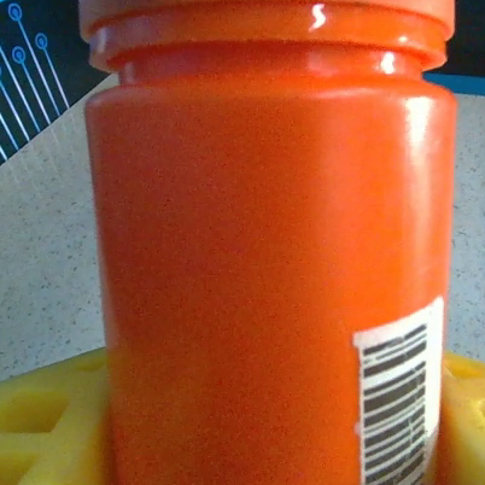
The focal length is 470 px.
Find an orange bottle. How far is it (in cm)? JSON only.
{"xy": [272, 138], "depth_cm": 4.8}
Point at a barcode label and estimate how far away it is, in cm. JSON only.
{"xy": [399, 352], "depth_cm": 5.4}
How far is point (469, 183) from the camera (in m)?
0.42
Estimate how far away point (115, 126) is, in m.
0.05
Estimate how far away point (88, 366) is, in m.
0.08
